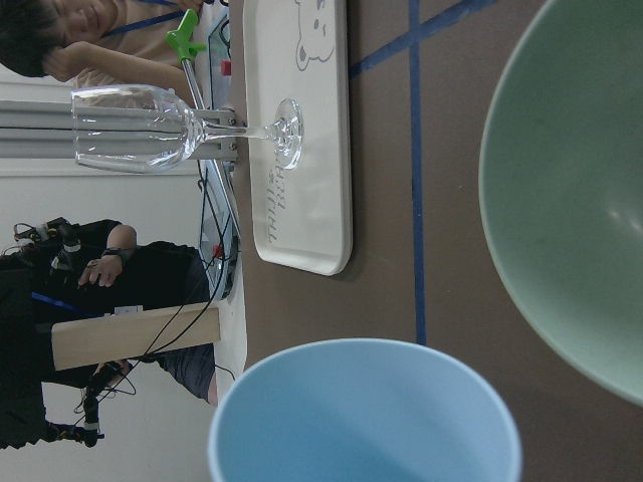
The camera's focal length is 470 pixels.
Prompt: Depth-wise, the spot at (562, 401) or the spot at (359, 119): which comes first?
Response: spot at (562, 401)

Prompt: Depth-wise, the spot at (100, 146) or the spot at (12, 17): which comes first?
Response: spot at (100, 146)

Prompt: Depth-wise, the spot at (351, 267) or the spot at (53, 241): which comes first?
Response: spot at (351, 267)

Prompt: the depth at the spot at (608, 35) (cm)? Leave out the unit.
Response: 15.6

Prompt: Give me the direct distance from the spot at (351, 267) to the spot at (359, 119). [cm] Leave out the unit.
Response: 11.9

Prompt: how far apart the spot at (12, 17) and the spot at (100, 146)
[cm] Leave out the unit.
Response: 87.5

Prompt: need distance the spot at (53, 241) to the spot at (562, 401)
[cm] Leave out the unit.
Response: 124.2

